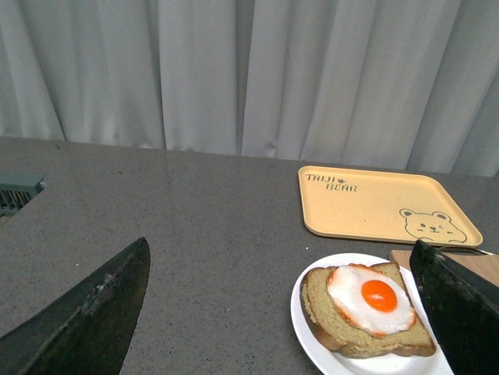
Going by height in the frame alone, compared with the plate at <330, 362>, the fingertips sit higher.
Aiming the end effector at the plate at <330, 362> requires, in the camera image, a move down.
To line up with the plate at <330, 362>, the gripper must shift right.
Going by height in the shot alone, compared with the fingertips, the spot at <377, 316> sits lower.
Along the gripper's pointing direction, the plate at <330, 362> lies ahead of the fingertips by 11 centimeters.
